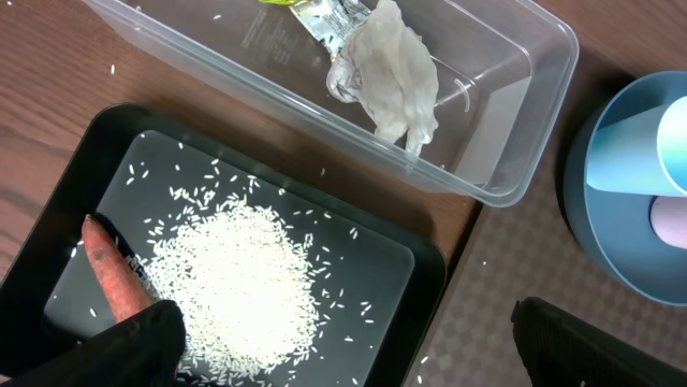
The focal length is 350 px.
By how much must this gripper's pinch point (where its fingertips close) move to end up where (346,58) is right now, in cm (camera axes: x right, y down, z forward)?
(0.1, -12.6, 14.3)

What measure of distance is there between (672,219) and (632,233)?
32 mm

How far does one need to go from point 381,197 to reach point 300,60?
0.133m

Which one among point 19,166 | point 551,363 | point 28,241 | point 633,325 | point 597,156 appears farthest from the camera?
point 633,325

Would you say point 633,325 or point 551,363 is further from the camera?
point 633,325

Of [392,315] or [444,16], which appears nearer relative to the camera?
[444,16]

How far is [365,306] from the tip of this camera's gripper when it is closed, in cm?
20.7

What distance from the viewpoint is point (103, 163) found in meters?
0.249

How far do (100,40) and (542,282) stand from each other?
427 mm

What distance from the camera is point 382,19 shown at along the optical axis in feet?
0.768

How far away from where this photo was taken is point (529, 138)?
0.758ft

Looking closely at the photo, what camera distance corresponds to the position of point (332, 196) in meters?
0.282

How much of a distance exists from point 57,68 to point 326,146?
212mm

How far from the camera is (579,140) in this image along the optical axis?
0.310m

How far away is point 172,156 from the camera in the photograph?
0.881 feet

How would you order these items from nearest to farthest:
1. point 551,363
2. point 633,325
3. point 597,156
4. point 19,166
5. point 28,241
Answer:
1. point 551,363
2. point 28,241
3. point 19,166
4. point 597,156
5. point 633,325

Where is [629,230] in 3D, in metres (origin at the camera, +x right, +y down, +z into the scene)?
(0.278, 0.036, 0.338)

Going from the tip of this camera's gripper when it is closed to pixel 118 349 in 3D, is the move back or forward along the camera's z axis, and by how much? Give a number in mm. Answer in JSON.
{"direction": "back", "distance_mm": 26}

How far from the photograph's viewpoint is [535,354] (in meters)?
0.087

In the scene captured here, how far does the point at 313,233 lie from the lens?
28.7 centimetres

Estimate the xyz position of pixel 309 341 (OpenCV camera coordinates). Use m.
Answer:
(-0.030, 0.119, 0.283)

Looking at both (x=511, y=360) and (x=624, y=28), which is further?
(x=624, y=28)

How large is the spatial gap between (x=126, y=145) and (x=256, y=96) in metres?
0.107

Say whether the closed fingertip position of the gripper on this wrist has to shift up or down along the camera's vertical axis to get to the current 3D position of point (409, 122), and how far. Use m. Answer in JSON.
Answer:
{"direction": "up", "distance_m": 0.088}

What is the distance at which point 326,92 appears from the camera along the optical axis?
29.3cm

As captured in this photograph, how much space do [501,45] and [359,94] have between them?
116 mm

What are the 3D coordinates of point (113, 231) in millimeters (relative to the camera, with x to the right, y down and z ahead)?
(-175, 28, 259)
